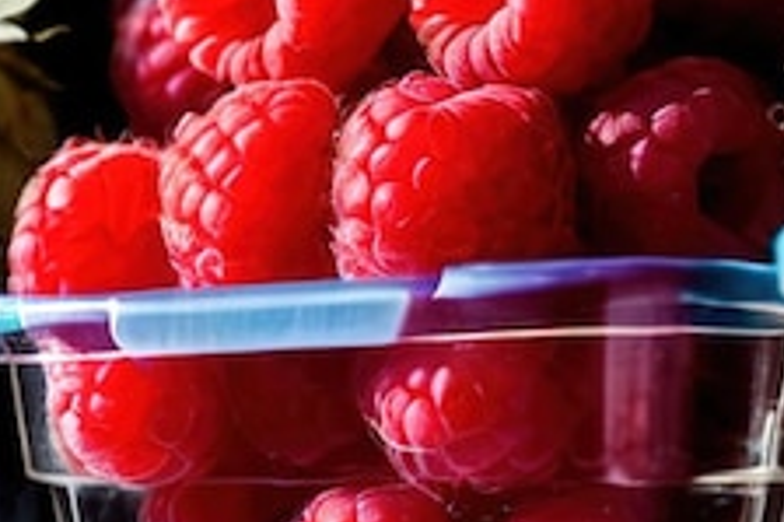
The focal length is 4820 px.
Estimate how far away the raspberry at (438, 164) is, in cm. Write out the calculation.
Endpoints: (332, 172), (575, 172)
Actual size: about 2.1 cm
Size in pixels = 575 - 332 = 243 px
Distance = focal length * actual size / size in pixels = 4820 * 2.1 / 243 = 41.7 cm
